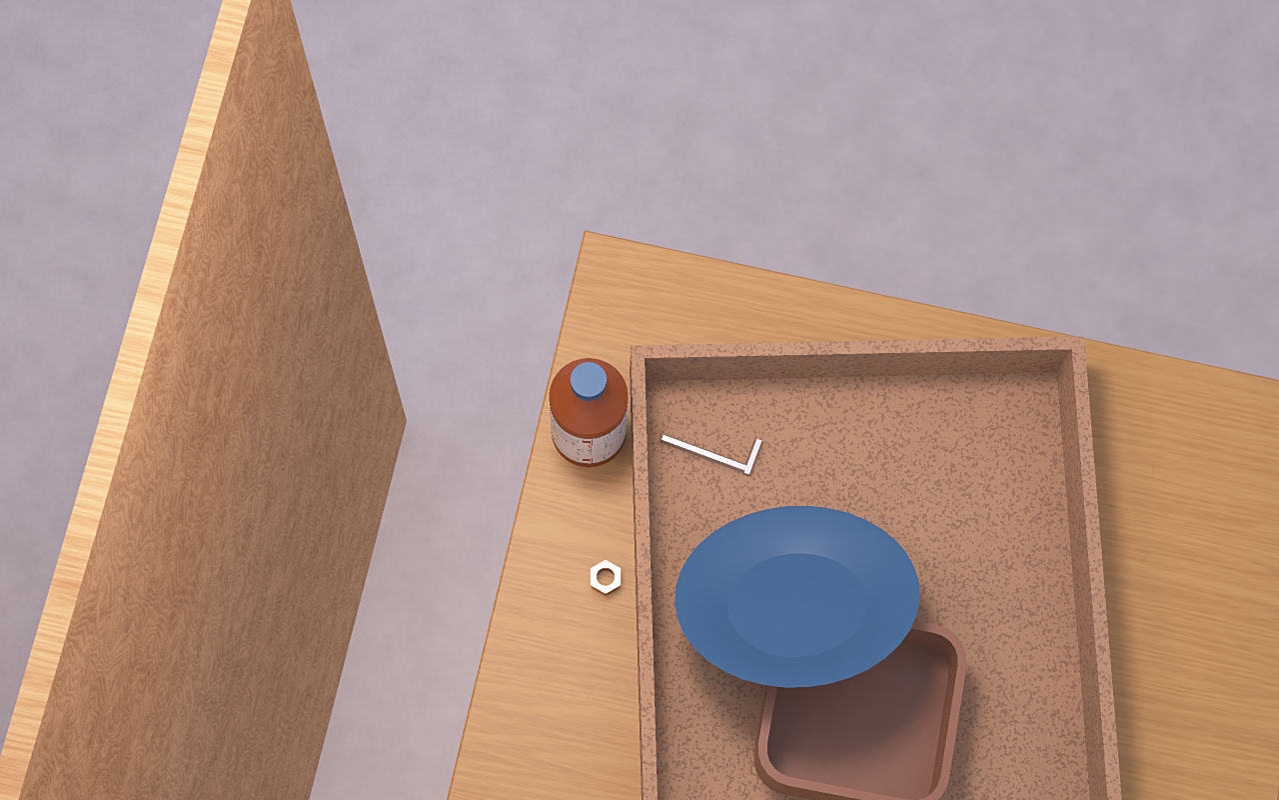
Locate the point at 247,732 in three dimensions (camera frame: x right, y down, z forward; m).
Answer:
(-0.394, 0.334, 2.430)

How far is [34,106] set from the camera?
3.209 meters

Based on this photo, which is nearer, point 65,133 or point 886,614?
point 886,614

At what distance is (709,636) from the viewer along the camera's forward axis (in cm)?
204.0

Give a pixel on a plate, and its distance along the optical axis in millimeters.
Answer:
(796, 596), 2077 millimeters

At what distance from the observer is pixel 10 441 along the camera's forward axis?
3083mm

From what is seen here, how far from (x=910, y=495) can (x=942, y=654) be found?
0.146 m

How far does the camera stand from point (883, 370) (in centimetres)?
217.9

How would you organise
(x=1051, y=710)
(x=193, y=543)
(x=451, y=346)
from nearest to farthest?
1. (x=193, y=543)
2. (x=1051, y=710)
3. (x=451, y=346)

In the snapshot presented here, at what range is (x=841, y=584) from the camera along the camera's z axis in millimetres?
2083

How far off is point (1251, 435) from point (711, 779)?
58.2 cm

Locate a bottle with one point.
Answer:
(589,412)

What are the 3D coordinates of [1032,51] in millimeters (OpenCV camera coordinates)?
(529, -469, 3258)

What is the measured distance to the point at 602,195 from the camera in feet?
10.466

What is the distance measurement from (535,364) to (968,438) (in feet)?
3.411

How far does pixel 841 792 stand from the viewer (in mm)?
2033

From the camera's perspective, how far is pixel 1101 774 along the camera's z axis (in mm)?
2046

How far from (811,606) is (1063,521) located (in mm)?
260

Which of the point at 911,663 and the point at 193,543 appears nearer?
the point at 193,543
